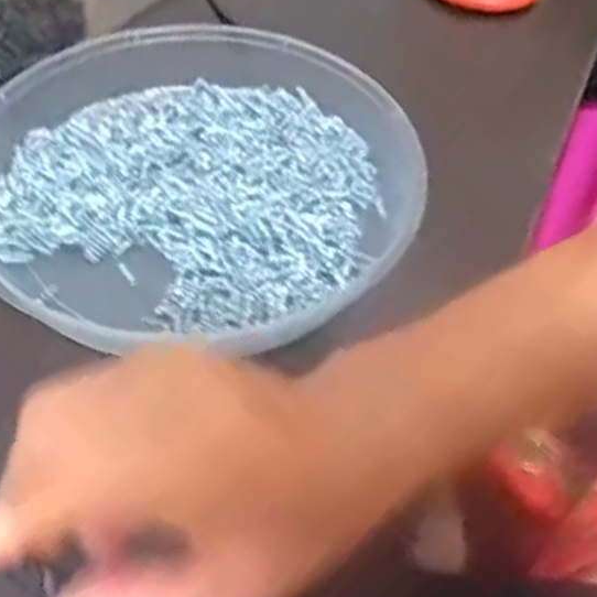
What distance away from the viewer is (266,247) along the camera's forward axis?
432 millimetres

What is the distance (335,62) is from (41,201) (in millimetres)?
185

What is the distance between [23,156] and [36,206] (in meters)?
0.041

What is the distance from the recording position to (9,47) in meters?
0.543

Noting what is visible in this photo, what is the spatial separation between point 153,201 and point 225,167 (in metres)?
0.046

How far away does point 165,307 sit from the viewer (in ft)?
1.345

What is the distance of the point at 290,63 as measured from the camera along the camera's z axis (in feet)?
1.658

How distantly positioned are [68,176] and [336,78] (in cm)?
16.2

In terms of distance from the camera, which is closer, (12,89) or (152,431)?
(152,431)

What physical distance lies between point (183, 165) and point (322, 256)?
10.3cm

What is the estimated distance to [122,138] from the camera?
1.591 ft

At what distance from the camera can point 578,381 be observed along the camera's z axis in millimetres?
295

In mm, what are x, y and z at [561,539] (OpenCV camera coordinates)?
(222, 204, 712)

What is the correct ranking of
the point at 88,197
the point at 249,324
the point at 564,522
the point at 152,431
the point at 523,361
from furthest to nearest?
the point at 564,522 > the point at 88,197 > the point at 249,324 > the point at 523,361 > the point at 152,431

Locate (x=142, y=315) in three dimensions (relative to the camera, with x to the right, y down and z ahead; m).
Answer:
(-0.075, 0.008, 0.408)

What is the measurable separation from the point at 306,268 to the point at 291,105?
0.125 meters

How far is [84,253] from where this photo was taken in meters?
0.431

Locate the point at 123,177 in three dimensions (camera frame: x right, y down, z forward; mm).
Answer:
(-96, -66, 464)

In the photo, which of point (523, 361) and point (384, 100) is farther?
point (384, 100)

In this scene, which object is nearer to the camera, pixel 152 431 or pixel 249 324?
pixel 152 431

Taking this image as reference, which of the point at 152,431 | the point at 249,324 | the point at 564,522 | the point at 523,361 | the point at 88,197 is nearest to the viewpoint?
the point at 152,431

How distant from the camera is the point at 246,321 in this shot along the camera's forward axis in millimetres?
403

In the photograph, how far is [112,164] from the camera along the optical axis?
468 millimetres
